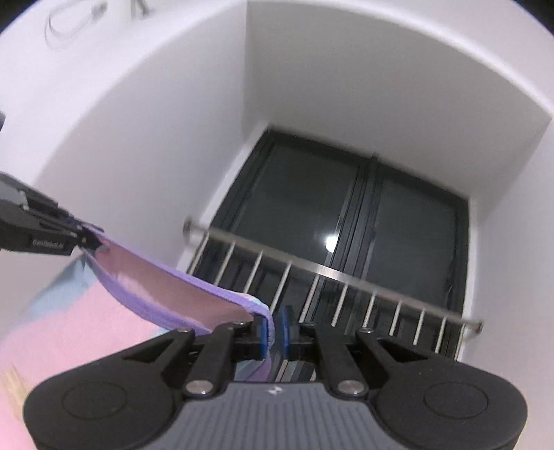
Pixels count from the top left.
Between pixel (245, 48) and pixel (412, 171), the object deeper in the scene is pixel (412, 171).
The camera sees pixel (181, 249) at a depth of 119 cm.
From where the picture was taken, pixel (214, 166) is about 119 cm away.
